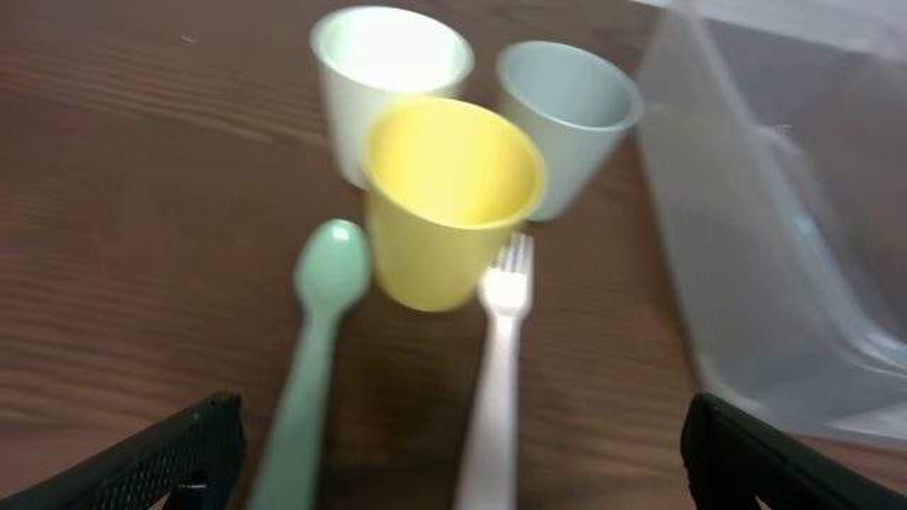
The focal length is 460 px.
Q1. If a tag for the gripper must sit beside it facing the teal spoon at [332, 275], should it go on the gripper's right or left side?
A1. left

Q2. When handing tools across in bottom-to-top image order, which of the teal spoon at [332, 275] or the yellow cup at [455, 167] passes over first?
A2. the teal spoon

